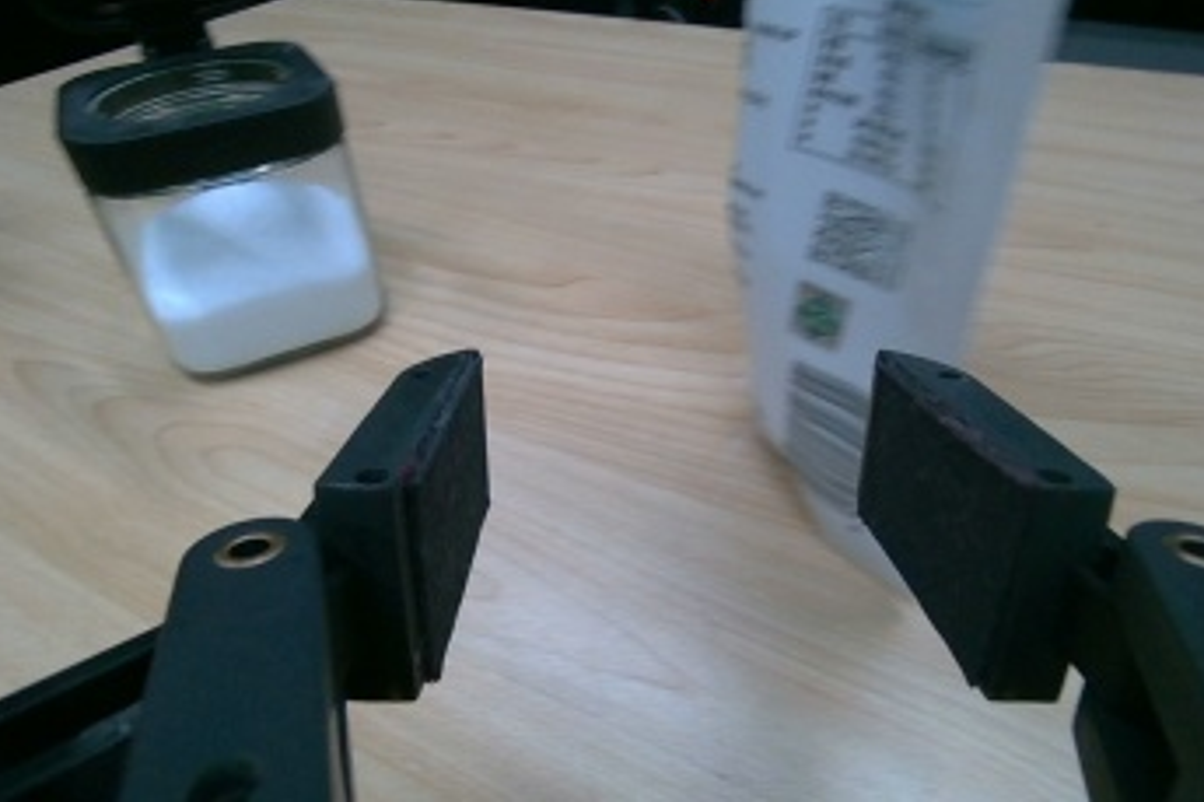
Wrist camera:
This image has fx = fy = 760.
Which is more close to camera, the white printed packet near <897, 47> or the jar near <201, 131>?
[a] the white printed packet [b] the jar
a
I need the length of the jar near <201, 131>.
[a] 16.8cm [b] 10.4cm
b
